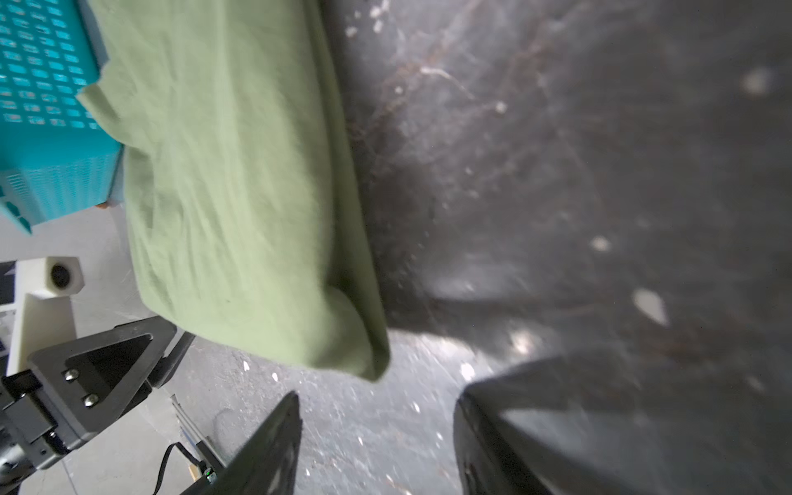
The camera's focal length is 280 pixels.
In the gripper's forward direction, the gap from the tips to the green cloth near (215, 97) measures 37 mm.
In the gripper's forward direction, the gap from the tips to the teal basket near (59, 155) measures 220 mm.
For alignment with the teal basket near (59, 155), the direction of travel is left.
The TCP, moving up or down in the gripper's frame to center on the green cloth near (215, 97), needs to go 88 mm up.
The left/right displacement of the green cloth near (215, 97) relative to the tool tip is 50 mm to the left.
